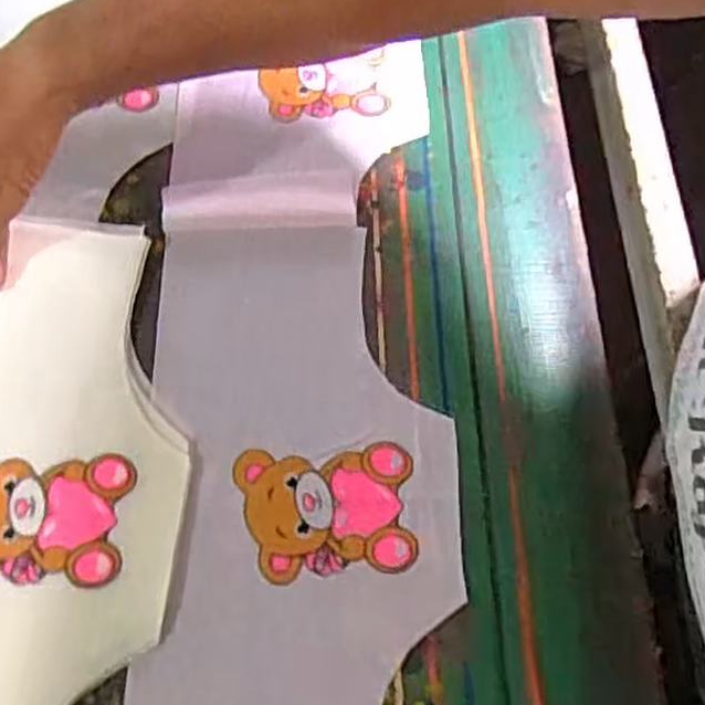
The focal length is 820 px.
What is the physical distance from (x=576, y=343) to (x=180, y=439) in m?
0.220

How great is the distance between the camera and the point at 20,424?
0.416m

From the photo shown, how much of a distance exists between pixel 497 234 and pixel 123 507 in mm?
252

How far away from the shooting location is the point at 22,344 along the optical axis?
1.410 ft

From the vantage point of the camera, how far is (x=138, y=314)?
443mm

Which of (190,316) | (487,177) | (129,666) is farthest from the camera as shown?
(487,177)

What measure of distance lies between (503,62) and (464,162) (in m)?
0.077

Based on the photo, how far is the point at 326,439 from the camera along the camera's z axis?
0.432 m

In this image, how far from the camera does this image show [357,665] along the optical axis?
40.4 centimetres

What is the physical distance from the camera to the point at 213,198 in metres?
0.465

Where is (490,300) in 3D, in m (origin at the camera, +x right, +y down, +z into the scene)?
(0.076, -0.032, 0.468)

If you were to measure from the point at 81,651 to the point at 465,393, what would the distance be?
0.221 m

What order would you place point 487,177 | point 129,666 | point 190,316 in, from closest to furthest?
point 129,666
point 190,316
point 487,177

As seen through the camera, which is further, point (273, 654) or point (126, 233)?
point (126, 233)

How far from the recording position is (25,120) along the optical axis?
0.366m

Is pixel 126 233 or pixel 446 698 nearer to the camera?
pixel 446 698

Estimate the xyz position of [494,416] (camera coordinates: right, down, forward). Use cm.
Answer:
(7.3, 3.0, 44.9)

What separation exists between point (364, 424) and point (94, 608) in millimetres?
153

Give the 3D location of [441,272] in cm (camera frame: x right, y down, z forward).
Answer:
(5.0, -4.8, 46.9)

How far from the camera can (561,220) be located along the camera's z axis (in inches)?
19.39

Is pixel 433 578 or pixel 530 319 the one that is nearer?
pixel 433 578

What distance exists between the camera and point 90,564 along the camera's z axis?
400 millimetres

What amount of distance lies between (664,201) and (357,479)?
26.0 cm
